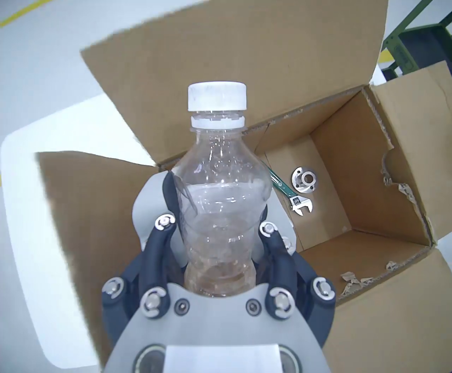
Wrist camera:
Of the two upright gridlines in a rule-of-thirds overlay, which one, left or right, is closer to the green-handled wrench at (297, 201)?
right
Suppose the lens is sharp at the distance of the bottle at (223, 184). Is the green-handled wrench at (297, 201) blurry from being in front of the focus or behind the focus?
behind the focus
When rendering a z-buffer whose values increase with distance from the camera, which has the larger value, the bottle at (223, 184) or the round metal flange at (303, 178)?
the round metal flange
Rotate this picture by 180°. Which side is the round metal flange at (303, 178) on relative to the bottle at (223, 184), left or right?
left
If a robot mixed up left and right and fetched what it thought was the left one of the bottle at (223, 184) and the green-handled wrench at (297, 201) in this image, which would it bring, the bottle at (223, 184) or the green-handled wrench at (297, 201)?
the green-handled wrench
